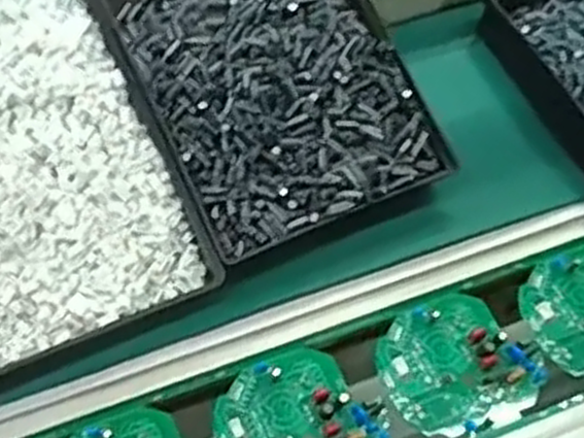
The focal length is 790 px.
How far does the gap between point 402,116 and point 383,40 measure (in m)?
0.054

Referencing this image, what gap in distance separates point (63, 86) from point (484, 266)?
0.943 ft

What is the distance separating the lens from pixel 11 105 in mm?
462

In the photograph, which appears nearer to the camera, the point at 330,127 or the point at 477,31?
the point at 330,127

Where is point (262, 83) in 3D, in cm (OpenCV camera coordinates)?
(-2.0, -8.4, 50.0)

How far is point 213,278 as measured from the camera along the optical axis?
45.7 centimetres

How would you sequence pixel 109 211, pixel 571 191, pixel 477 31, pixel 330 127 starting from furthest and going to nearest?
pixel 477 31 > pixel 571 191 > pixel 330 127 > pixel 109 211

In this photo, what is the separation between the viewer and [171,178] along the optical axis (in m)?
0.470

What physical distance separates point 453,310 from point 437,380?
0.161 feet

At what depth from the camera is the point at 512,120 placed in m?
0.590

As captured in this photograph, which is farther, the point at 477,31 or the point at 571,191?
the point at 477,31

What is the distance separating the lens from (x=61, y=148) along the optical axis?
1.528 feet

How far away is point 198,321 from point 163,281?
32mm

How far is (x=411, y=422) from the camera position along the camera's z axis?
0.462m

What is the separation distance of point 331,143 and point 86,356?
0.645 ft

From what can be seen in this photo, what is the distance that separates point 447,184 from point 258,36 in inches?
6.23

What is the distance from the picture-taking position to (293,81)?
505 mm

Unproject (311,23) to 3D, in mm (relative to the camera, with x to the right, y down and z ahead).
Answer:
(11, -127, 522)

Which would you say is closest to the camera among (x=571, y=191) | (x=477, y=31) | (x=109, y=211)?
(x=109, y=211)

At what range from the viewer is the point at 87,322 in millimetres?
435

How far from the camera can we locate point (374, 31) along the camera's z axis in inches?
20.83

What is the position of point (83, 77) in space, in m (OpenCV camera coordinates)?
(-0.128, -0.086, 0.476)

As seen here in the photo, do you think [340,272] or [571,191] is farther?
[571,191]
